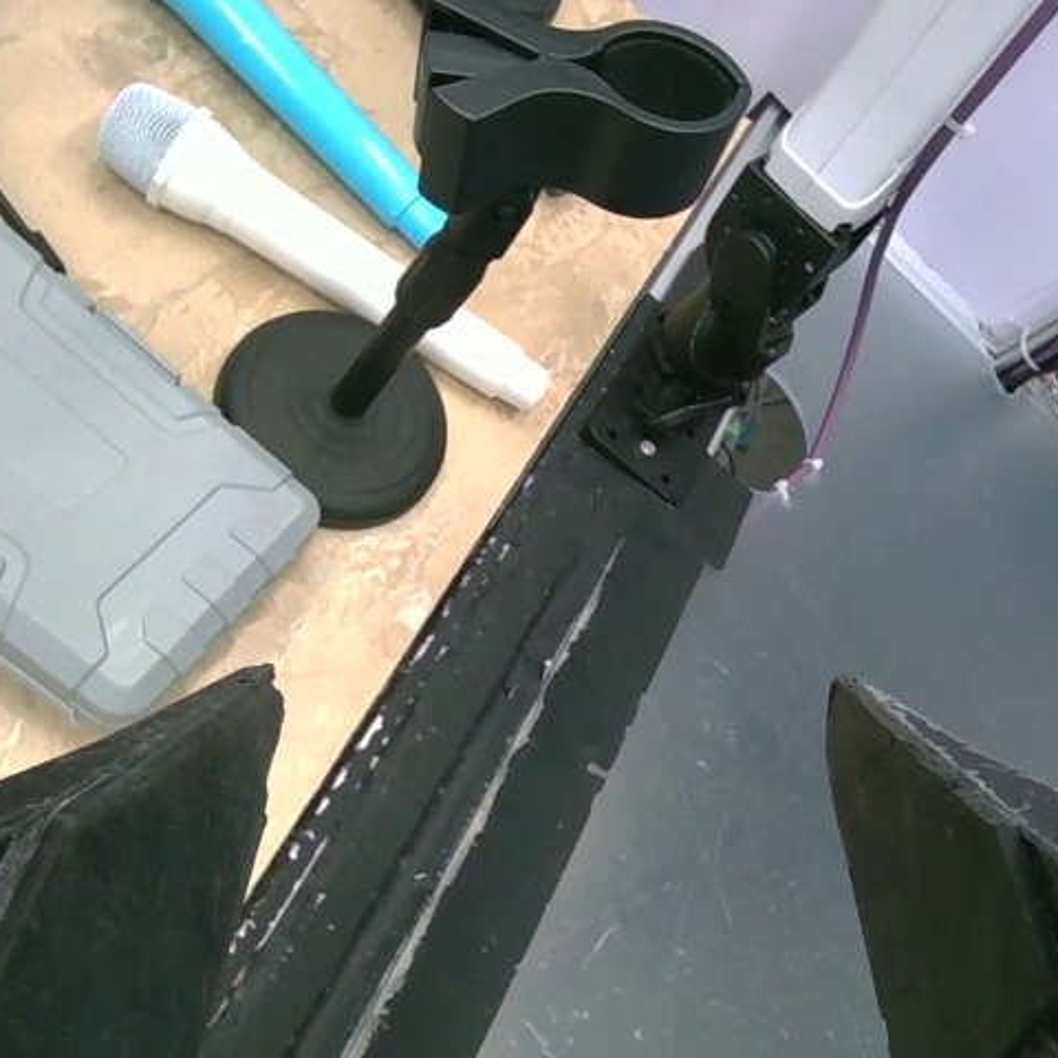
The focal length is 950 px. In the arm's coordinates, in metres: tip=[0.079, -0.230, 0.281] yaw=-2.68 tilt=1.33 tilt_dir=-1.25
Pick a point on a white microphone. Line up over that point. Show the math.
White microphone: at (179, 155)
Where the gripper would land: (218, 864)
Error right in the image ≈ -0.075 m
Error up in the image ≈ 0.287 m
Image right, in the arm's axes = (cos(yaw), sin(yaw)) = (cos(-2.68), sin(-2.68)) = (-0.895, -0.445)
Image up, in the arm's axes = (-sin(yaw), cos(yaw)) = (0.445, -0.895)
Move = error right × image right + error up × image up = -0.075 × (-0.895, -0.445) + 0.287 × (0.445, -0.895) = (0.195, -0.223) m
New position = tip + move = (0.079, -0.230) + (0.195, -0.223) = (0.274, -0.453) m
Length of the move = √(0.195² + (-0.223)²) = 0.296 m
Lined up already (within 0.02 m)? 0.296 ≥ 0.02, so no
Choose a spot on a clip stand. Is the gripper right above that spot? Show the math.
Clip stand: at (327, 391)
Where the gripper would land: (218, 864)
Error right in the image ≈ 0.009 m
Error up in the image ≈ 0.209 m
Image right, in the arm's axes = (cos(yaw), sin(yaw)) = (cos(-2.68), sin(-2.68)) = (-0.895, -0.445)
Image up, in the arm's axes = (-sin(yaw), cos(yaw)) = (0.445, -0.895)
Move = error right × image right + error up × image up = 0.009 × (-0.895, -0.445) + 0.209 × (0.445, -0.895) = (0.085, -0.191) m
New position = tip + move = (0.079, -0.230) + (0.085, -0.191) = (0.164, -0.421) m
Length of the move = √(0.085² + (-0.191)²) = 0.209 m
Lined up (within 0.02 m)? 0.209 ≥ 0.02, so no
